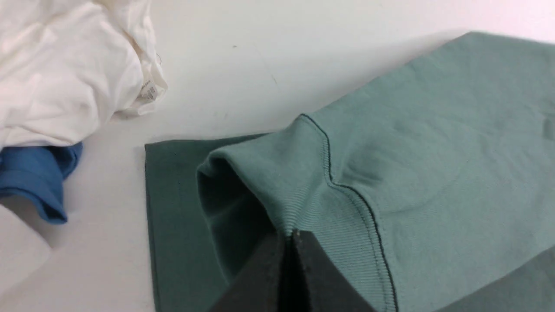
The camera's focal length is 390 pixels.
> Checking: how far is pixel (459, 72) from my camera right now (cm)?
33.9
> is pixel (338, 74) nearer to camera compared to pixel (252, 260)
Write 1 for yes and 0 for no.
0
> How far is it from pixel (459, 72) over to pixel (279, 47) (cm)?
16.0
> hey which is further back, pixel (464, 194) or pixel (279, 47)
pixel (279, 47)
